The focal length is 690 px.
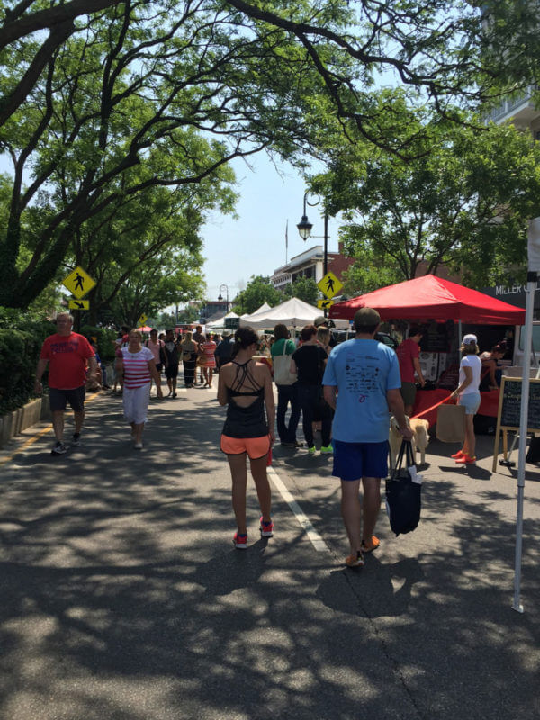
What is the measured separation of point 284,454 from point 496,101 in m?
6.08

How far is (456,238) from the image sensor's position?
80.5ft

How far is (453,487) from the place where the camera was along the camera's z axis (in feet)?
26.0

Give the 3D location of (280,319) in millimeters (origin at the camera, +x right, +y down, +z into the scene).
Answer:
(372, -1473, 24703)

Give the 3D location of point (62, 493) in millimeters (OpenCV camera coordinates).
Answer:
(-2138, 1377, 7078)

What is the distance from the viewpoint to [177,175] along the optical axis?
2288cm

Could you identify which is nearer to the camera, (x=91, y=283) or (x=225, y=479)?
(x=225, y=479)

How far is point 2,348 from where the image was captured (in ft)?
32.8

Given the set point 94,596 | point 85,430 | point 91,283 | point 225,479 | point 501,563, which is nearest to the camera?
point 94,596

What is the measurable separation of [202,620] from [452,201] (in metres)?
22.0

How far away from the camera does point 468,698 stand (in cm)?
315

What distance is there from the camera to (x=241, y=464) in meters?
5.45

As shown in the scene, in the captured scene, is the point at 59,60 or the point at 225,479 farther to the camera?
the point at 59,60

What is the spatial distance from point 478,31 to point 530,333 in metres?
5.93

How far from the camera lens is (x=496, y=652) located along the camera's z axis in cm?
364

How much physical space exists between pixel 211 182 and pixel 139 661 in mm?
21782

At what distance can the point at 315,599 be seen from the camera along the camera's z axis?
4359mm

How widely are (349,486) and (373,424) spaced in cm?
48

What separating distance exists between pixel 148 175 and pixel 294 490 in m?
19.7

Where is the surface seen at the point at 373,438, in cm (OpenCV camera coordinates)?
(74, 56, 490)

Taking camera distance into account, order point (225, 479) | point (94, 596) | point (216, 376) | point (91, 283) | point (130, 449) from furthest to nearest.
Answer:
point (216, 376) > point (91, 283) > point (130, 449) > point (225, 479) > point (94, 596)

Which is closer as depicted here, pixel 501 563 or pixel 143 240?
pixel 501 563

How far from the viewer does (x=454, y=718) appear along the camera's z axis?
2.98 meters
